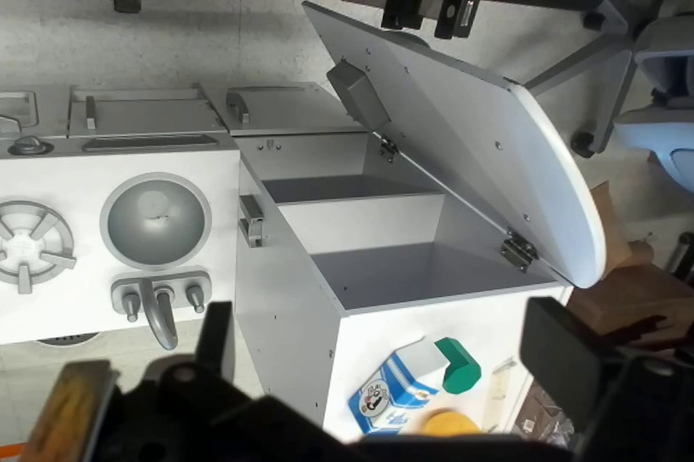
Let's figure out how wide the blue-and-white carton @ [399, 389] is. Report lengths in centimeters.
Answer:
5.2
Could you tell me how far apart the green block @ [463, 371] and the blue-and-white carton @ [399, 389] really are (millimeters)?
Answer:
67
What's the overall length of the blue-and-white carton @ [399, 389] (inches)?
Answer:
4.3
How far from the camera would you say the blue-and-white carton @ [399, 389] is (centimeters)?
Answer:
49.8
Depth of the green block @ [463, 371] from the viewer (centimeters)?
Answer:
51.0
